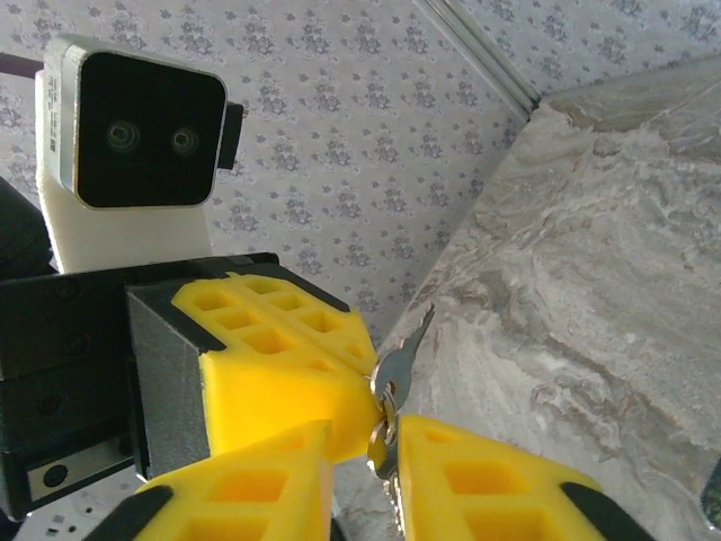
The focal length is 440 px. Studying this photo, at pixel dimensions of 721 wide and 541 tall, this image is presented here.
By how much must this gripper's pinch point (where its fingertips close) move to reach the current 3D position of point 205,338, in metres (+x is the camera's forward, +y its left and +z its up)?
(0.006, 0.036, 0.020)

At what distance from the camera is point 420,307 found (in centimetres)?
70.7

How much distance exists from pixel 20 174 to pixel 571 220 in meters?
0.715

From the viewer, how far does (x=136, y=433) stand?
0.131m

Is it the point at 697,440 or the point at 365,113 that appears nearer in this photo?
the point at 697,440

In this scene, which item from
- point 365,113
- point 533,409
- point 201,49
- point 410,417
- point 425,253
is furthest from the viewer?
point 425,253

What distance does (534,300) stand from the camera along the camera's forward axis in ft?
1.723

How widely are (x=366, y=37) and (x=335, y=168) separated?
0.213 metres

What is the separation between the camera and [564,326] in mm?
471

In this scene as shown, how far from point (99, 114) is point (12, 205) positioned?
0.092m

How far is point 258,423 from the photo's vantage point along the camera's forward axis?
9.4cm

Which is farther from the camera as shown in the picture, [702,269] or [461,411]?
[461,411]

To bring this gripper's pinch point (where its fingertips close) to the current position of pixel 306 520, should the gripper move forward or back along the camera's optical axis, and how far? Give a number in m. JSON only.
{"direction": "back", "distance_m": 0.035}

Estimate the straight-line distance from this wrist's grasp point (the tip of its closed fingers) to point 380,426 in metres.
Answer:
0.004

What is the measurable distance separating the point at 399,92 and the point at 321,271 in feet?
1.075

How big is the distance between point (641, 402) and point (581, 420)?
54mm

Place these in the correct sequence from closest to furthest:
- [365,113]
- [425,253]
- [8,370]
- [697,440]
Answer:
[8,370], [697,440], [365,113], [425,253]

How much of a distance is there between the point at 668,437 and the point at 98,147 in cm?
41.6

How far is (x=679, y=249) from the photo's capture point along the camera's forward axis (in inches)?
16.35

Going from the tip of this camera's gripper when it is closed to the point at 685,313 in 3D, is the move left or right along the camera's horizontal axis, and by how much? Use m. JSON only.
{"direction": "right", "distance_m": 0.281}

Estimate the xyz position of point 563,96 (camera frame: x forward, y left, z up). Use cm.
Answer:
(71.2, -32.9, 28.5)

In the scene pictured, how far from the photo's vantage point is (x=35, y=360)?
0.113m

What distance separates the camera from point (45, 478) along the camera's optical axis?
122 mm

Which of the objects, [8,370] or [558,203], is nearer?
[8,370]

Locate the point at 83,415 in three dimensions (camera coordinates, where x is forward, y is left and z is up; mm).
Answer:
(123, 78, -41)

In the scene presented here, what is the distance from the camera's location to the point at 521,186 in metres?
0.668

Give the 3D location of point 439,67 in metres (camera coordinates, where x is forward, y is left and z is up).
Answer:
(0.755, -0.134, 0.352)
